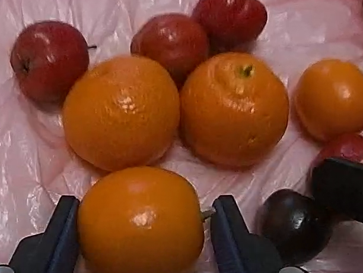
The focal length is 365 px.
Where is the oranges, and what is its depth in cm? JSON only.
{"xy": [234, 106], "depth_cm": 12.6}
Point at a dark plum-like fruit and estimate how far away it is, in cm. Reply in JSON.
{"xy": [293, 225], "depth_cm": 11.0}
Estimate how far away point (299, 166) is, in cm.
13.9
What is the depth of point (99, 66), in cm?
13.1
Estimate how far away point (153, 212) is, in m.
0.10
